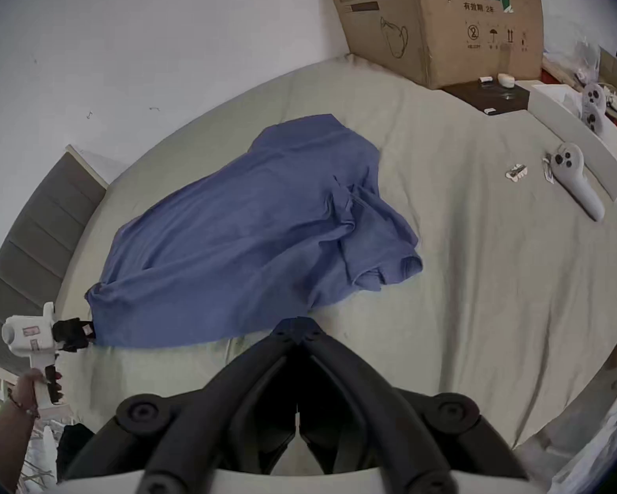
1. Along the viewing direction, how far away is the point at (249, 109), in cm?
About 61.6 cm from the camera.
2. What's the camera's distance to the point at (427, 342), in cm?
The point at (427, 342) sits about 17.8 cm away.
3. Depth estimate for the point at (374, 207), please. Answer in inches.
Estimated at 10.0 in.
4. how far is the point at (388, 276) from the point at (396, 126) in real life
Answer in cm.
Straight line: 28.7 cm.
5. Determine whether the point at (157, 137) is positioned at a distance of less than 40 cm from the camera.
No.
